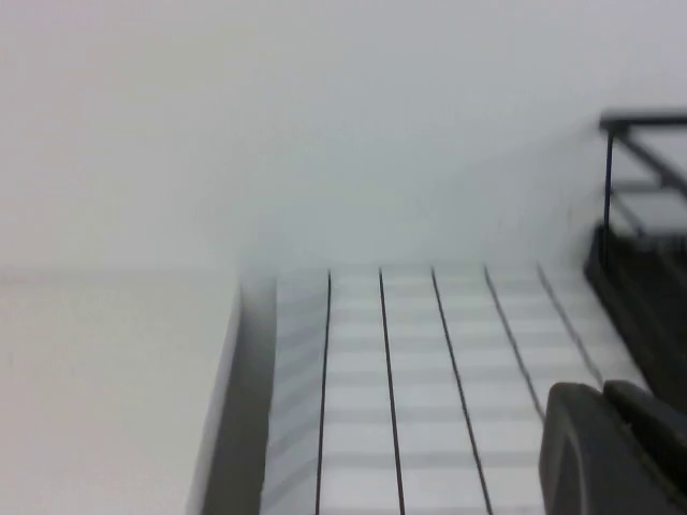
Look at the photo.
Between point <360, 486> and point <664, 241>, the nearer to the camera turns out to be point <360, 486>.
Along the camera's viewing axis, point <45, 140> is 593 mm out.
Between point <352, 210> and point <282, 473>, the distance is 273 mm.
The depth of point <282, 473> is 435 mm.
